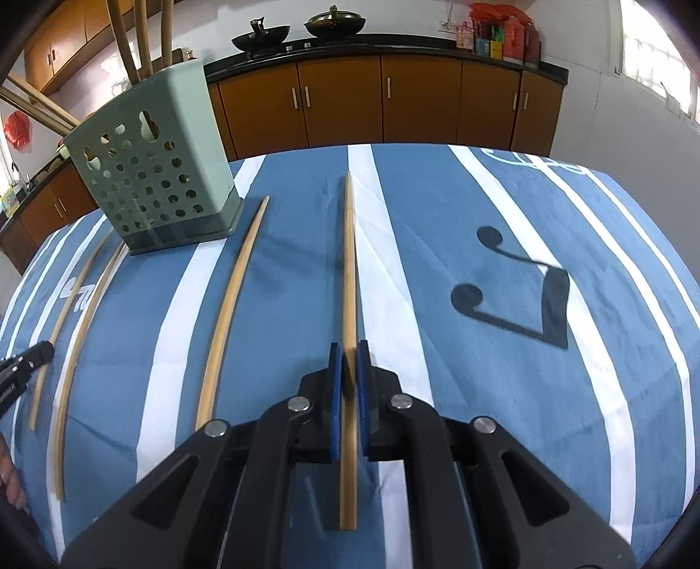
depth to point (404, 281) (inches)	6.3
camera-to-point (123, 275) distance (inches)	7.4
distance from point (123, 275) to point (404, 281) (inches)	9.7
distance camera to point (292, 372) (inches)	5.0
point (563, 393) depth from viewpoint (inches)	4.0
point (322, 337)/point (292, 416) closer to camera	point (292, 416)
